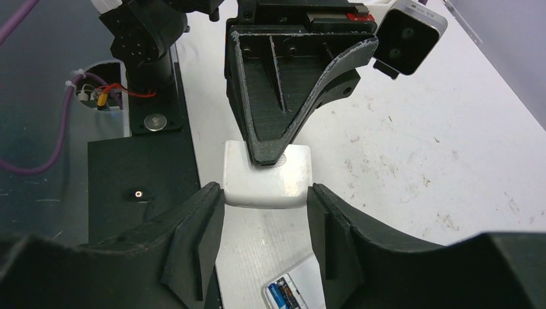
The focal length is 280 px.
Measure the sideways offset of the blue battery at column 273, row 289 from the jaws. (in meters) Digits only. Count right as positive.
0.006
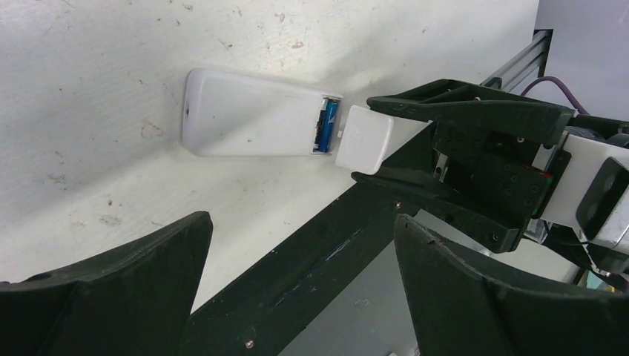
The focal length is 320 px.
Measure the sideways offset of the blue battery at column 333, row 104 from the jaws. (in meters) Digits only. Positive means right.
0.021
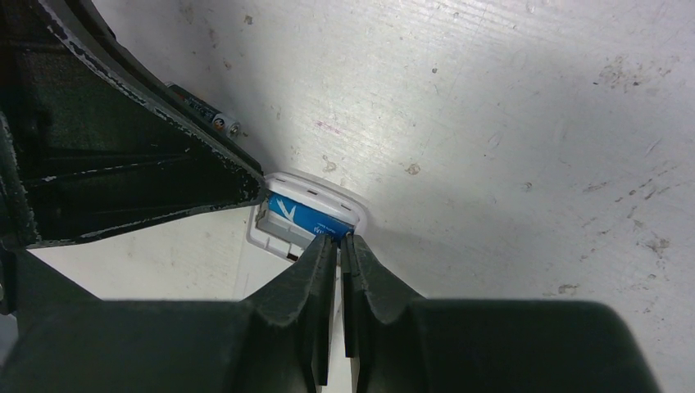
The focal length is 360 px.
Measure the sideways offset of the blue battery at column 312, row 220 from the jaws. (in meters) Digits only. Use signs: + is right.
-0.011
